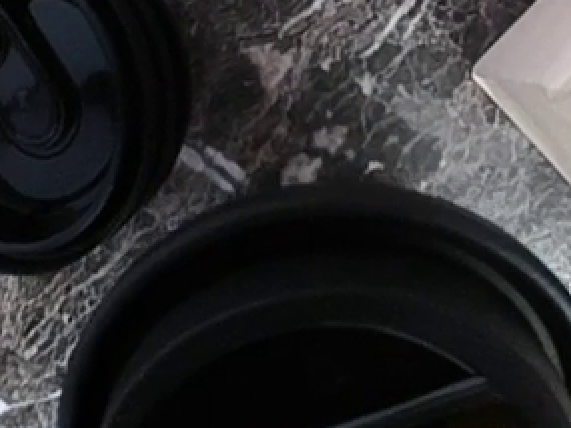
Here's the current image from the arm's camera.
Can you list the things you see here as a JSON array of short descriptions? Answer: ["large round black object", "glossy round black object", "pale object with a corner", "marble-patterned surface"]
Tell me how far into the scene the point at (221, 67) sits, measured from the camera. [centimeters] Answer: 20.5 cm
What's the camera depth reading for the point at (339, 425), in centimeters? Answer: 8.7 cm
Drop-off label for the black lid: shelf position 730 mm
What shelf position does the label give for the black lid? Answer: 730 mm
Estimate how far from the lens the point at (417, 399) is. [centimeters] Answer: 8.5 cm
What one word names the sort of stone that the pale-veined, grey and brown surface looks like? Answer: Marble
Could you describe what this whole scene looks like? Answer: Two round black objects sit on a grey and brown surface with a marble-like pattern of pale veins. The larger one fills much of the bottom of the view, and the other is cut off at the upper left. The corner of a pale, off-white object pokes in at the upper right.
